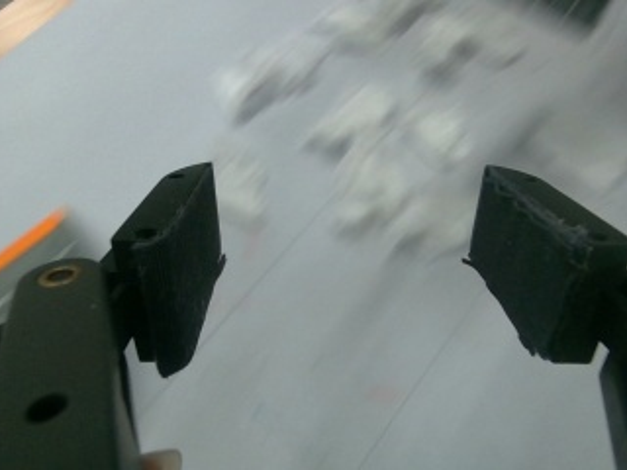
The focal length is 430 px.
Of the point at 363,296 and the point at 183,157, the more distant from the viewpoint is the point at 183,157.
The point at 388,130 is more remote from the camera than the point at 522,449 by 7.3 cm.
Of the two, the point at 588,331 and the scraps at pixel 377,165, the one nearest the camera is the point at 588,331.
